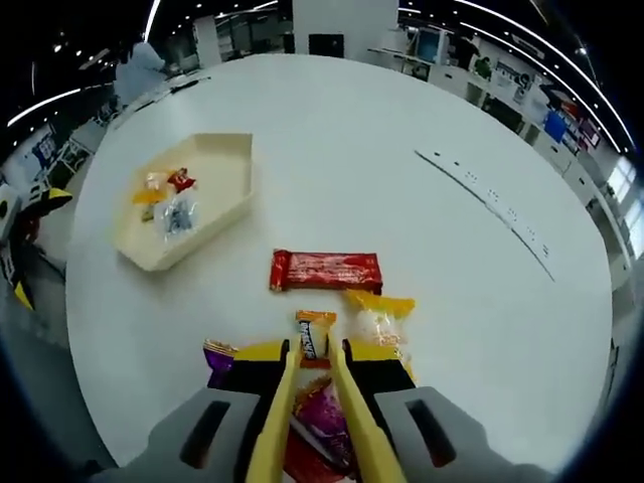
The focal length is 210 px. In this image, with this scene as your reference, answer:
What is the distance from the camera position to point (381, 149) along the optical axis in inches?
10.42

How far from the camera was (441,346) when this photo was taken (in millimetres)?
135

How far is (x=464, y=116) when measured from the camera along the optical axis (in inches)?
15.38

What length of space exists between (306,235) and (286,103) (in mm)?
338

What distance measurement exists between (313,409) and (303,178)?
8.59 inches

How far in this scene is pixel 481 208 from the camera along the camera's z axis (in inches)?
8.29

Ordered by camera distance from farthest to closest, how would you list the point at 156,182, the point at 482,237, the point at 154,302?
the point at 156,182 > the point at 482,237 > the point at 154,302

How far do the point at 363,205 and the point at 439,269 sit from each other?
0.097 metres

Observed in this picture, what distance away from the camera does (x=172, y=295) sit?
159 mm

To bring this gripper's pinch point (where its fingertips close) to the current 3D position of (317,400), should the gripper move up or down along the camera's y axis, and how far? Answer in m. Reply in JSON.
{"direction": "down", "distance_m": 0.042}

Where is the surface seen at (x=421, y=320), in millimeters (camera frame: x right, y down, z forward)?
(82, 59, 148)

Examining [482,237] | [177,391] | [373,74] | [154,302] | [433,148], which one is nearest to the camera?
[177,391]

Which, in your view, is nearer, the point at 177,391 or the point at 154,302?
the point at 177,391

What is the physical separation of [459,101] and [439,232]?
2.172 feet

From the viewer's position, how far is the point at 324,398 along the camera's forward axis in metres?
0.109

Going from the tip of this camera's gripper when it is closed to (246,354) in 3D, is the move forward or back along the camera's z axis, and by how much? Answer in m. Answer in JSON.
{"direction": "back", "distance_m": 0.045}

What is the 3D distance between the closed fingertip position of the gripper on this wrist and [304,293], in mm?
45

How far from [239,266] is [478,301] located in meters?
0.220

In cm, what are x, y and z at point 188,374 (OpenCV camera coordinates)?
(-10.3, 10.3, 12.4)

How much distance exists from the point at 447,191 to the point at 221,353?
28.6cm

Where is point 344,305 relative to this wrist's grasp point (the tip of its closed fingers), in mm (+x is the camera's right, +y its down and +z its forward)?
(9, -10, 29)

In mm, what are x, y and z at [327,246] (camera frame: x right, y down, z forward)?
(8, 0, 185)

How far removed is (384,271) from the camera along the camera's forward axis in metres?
0.171

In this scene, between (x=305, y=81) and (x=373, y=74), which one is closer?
(x=305, y=81)

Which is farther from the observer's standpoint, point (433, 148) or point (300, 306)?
point (433, 148)

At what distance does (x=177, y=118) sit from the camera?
15.35 inches

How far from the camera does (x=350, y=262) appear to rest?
6.34 inches
